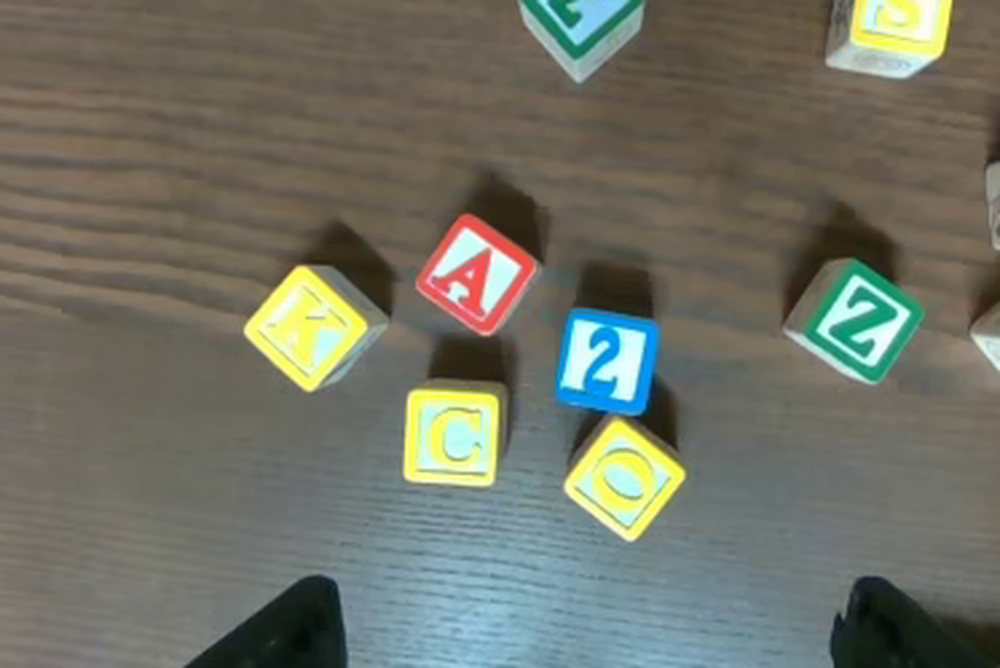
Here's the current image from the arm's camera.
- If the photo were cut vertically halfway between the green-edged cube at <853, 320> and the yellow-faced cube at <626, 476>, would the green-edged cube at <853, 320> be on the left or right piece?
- right
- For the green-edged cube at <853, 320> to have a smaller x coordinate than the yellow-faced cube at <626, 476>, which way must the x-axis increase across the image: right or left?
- left
